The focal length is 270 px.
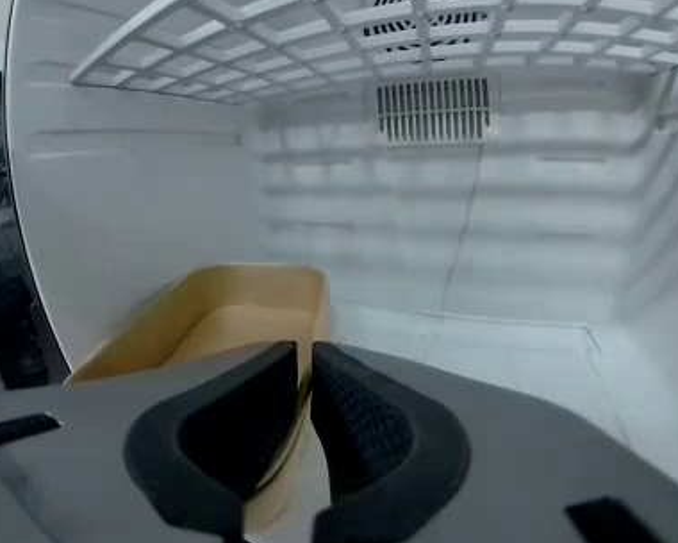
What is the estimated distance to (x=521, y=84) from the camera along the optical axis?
0.15 metres

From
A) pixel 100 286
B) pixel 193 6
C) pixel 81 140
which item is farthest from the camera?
pixel 100 286

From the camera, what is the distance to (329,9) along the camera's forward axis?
70mm

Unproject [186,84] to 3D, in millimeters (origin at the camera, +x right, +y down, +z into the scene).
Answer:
(-102, -123, 135)

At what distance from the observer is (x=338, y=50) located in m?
0.11

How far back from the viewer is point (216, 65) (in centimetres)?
10.8

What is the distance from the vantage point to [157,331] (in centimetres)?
15.2

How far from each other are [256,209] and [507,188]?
226mm

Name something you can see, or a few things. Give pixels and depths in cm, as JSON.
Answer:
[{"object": "container", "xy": [213, 317], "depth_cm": 18.6}]

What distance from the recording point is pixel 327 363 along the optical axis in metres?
0.10

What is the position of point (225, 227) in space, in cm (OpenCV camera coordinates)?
(-10.1, -3.7, 22.5)

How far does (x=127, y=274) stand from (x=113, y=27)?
0.536ft

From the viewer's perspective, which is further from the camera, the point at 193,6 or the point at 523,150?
the point at 523,150

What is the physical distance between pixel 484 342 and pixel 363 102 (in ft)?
0.73

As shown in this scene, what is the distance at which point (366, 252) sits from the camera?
0.25 metres

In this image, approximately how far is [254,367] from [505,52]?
19.9 cm

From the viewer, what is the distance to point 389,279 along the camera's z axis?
0.25 metres

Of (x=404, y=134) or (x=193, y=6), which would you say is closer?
(x=193, y=6)
